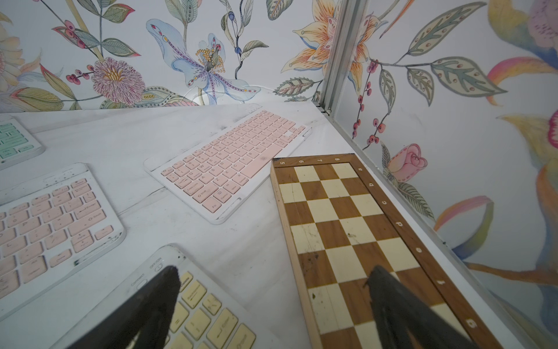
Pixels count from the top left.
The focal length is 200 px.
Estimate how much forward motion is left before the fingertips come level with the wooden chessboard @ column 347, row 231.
3.2 in
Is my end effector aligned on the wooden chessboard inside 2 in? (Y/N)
N
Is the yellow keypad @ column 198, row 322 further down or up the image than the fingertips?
down
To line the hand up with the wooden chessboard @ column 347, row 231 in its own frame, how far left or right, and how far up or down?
right 2.8 in, then down 1.9 in
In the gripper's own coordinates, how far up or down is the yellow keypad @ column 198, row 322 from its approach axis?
down 3.1 in
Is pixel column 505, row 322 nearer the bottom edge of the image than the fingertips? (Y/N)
Y
